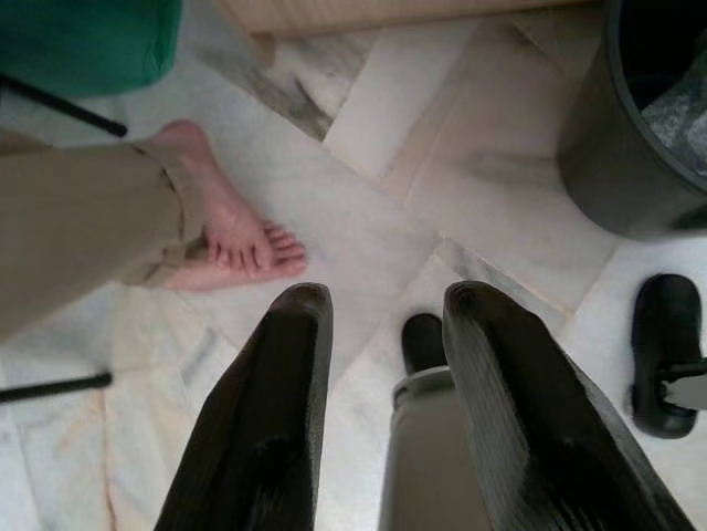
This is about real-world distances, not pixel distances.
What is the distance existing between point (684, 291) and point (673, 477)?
23.5 centimetres

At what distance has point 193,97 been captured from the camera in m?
0.748

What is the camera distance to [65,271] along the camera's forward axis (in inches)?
13.22

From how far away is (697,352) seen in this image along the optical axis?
542 mm

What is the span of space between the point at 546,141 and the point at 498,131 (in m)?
0.067

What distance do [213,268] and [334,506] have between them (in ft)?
1.270

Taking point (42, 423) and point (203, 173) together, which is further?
point (42, 423)

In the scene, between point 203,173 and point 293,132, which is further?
point 293,132

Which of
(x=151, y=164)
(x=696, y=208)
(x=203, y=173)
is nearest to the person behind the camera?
(x=696, y=208)

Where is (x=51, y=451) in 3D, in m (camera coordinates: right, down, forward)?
(-0.525, 0.322, 0.776)

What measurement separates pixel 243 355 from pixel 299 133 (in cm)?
67.0

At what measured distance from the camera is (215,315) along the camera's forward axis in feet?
2.342

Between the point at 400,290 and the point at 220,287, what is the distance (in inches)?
10.80

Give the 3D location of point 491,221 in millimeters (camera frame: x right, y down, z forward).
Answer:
(195, -63, 636)

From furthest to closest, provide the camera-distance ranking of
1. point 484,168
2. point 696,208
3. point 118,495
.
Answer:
point 118,495 > point 484,168 > point 696,208

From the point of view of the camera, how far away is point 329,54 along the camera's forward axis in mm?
701

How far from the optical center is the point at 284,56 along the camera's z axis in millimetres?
716

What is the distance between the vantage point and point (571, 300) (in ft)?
1.990

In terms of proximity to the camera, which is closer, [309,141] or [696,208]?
[696,208]

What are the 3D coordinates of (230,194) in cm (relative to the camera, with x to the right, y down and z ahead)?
(-16.8, -9.8, 60.9)

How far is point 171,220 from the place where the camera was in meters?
0.469

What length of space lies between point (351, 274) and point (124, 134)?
471 millimetres

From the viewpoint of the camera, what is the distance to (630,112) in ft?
1.093
